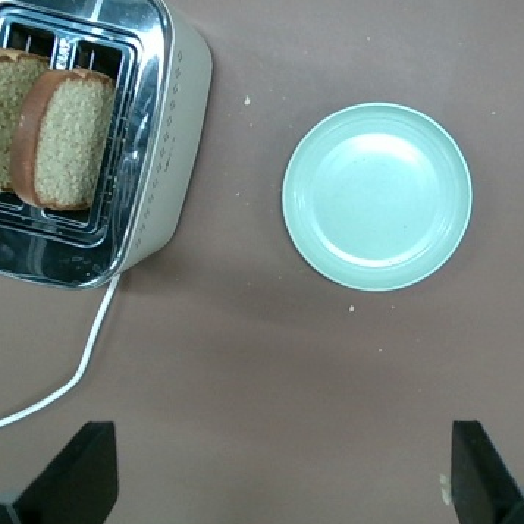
Q: If the steel toaster were knocked straight sideways toward the farther of the photo's left and right edges, which edge would it head for, left or right?
A. right
B. left
A: A.
Q: To push the steel toaster off the farther of the photo's left and right edges, which side of it do I poke, left or right?
A. right
B. left
A: B.
